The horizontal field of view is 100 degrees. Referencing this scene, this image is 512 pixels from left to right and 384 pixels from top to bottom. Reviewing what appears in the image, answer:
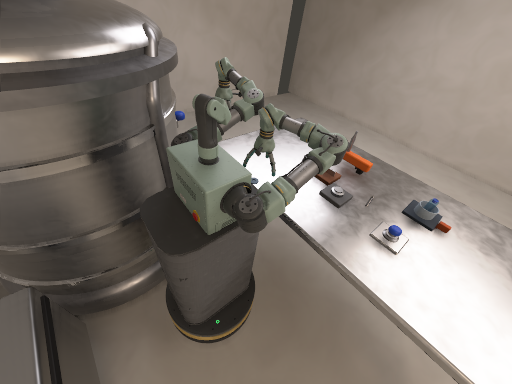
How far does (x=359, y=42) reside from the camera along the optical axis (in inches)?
138.52

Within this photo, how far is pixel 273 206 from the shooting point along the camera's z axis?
622 mm

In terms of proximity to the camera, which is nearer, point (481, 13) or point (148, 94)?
point (148, 94)

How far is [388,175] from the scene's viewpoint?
1.356m

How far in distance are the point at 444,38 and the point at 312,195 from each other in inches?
132.36

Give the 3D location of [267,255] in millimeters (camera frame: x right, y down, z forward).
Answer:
(97, 537, 1804)

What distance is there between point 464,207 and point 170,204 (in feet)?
5.096

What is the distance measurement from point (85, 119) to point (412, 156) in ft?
13.148

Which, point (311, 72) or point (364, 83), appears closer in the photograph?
point (364, 83)

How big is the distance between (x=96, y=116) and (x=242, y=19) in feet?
11.479

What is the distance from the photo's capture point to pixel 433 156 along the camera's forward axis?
10.921 feet

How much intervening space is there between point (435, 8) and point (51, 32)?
404.7 centimetres

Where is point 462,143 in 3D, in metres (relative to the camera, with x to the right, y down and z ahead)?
(2.919, -0.686, 3.014)

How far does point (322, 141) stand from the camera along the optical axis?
0.722 m

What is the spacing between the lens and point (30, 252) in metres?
0.951

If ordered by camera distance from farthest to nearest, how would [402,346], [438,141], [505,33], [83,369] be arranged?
[438,141] → [505,33] → [402,346] → [83,369]

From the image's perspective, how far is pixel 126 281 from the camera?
1.373 metres

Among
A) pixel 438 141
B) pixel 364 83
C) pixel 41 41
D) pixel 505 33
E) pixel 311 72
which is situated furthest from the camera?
pixel 311 72

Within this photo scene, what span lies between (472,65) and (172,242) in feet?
13.071

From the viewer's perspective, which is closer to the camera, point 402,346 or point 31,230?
point 31,230

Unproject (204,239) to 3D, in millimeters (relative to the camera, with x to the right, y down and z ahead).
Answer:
(-174, 160, 719)

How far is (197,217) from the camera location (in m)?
0.740

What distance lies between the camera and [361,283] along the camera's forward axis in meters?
0.809
